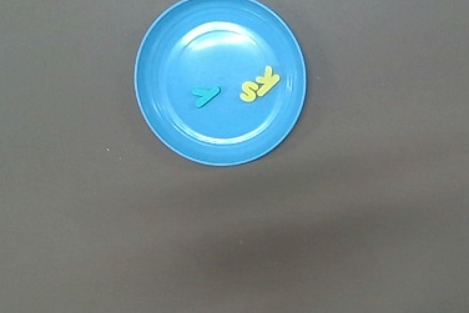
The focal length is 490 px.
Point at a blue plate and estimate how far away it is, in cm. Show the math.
Position in the image: (220, 81)
Edge pixels: (134, 79), (304, 79)
Size in pixels = 304 - 134 = 170 px
Actual size ≈ 19.5 cm
Distance = focal length · actual size / size in pixels = 490 · 19.5 / 170 = 56.2 cm
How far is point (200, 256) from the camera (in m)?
0.619
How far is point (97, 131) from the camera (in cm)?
58.8
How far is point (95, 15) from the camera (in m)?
0.561
